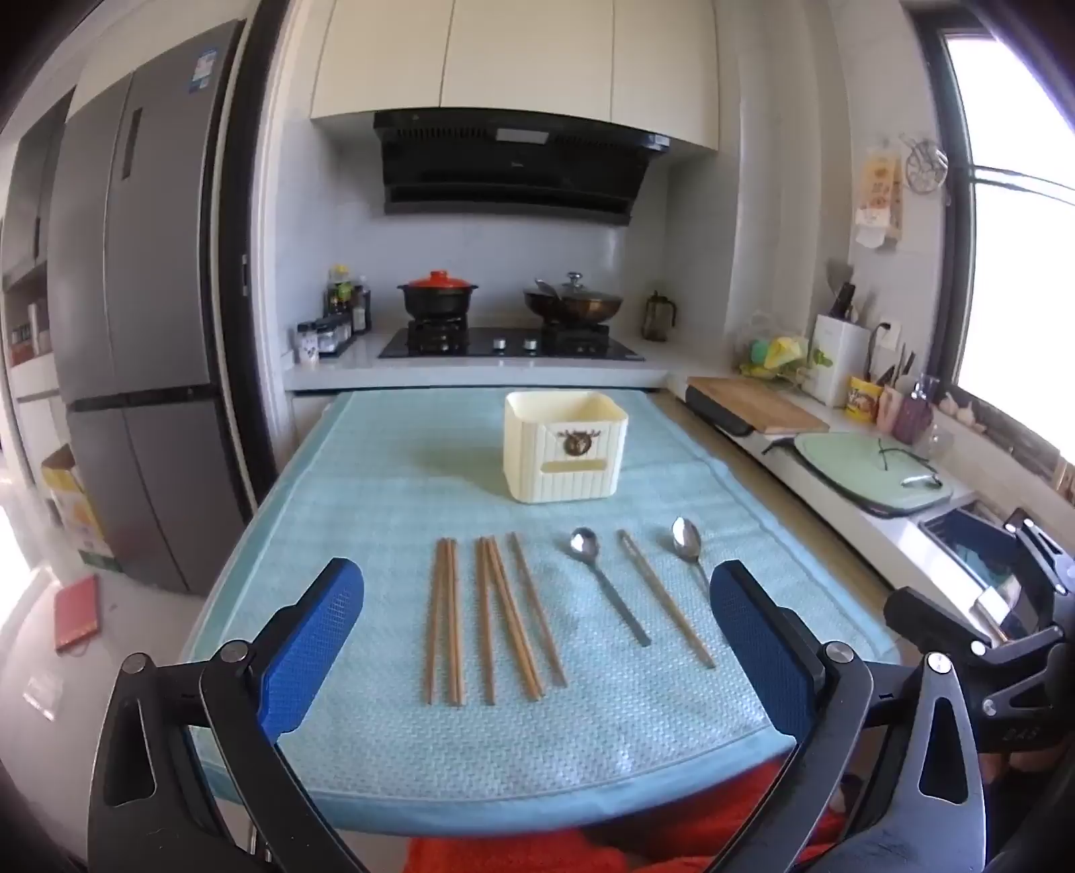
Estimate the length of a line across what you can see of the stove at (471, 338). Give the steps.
Real size ≈ 71.7 cm
Opposite edges: (392, 338), (615, 340)
Size in pixels = √((615 - 392)² + (340 - 338)²) = 223 px
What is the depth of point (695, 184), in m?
1.185
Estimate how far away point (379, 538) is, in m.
0.497
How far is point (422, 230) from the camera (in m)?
1.330
